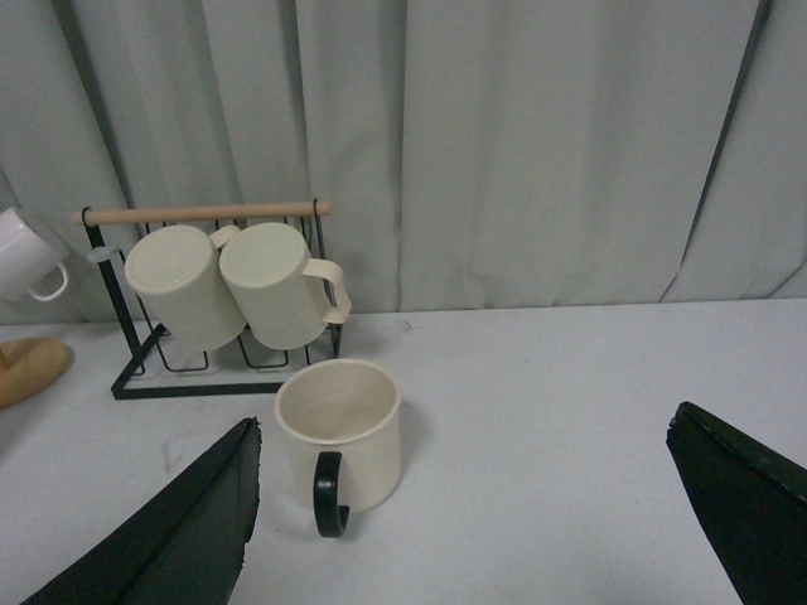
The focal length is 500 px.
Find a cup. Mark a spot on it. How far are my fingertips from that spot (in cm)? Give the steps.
Where the fingertips would meet: at (443, 421), depth ≈ 10.0 cm
Cup: at (337, 406), depth ≈ 44.7 cm
Forward = object depth - fingertip depth = 44.7 - 10.0 = 34.7 cm
Right of the fingertips ≈ -6.7 cm
Down from the fingertips ≈ 6.5 cm
Distance = sqrt(forward^2 + right^2 + down^2) = sqrt(34.7^2 + (-6.7)^2 + 6.5^2) = 35.9 cm
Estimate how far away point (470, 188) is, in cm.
53.2
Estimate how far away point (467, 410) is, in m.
0.49
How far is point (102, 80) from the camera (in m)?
0.47
